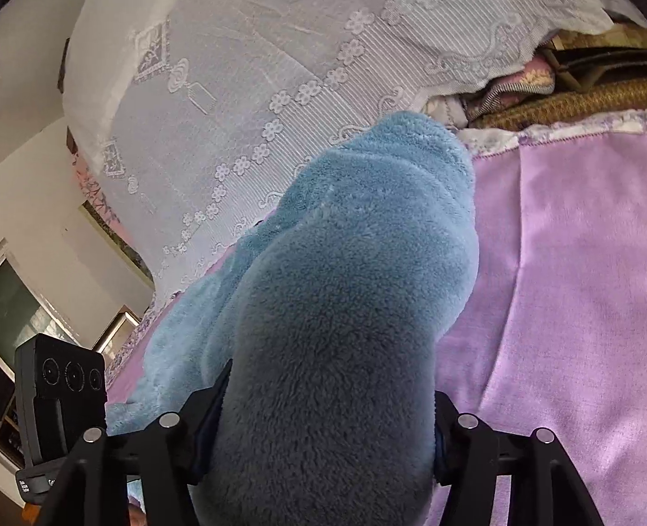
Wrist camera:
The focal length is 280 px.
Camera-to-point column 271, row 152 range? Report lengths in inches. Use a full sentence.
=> Point column 271, row 152 lies at roughly 21.2 inches from the camera.
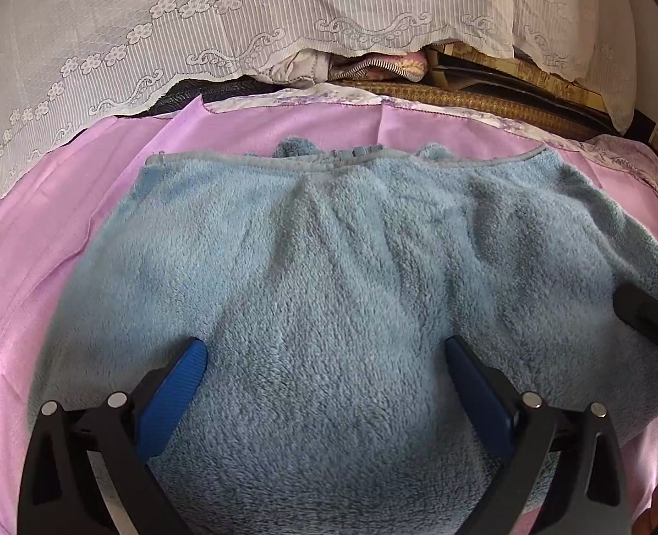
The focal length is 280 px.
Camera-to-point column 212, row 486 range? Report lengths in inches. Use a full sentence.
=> Point column 212, row 486 lies at roughly 2.7 inches from the camera.
